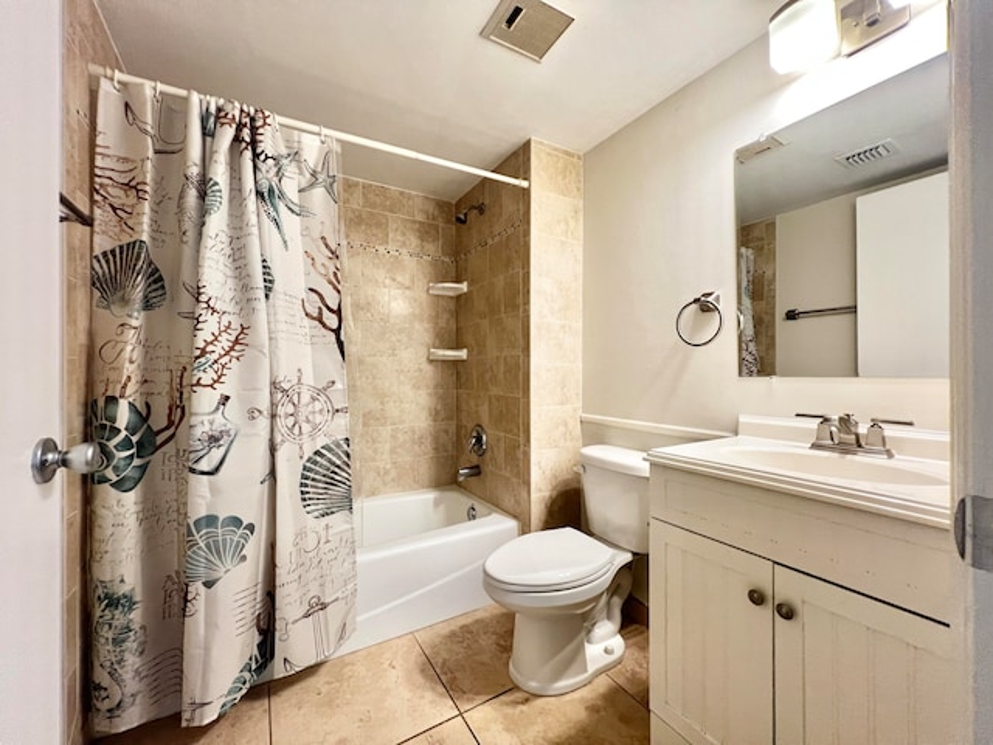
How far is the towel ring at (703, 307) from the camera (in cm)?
138.2
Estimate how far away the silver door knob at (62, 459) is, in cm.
52.2
